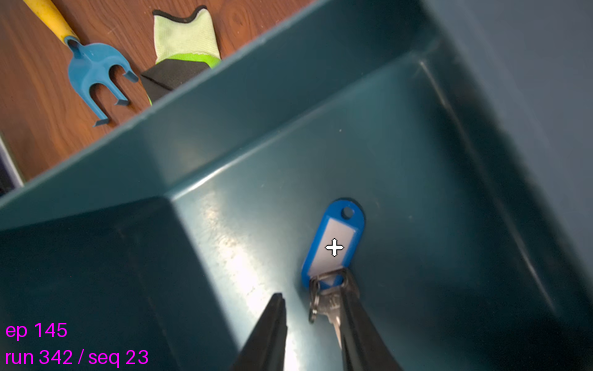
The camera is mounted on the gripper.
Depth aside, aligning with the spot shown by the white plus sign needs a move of 1.6 cm to the right and 1.1 cm up.
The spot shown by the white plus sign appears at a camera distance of 11.1 cm.
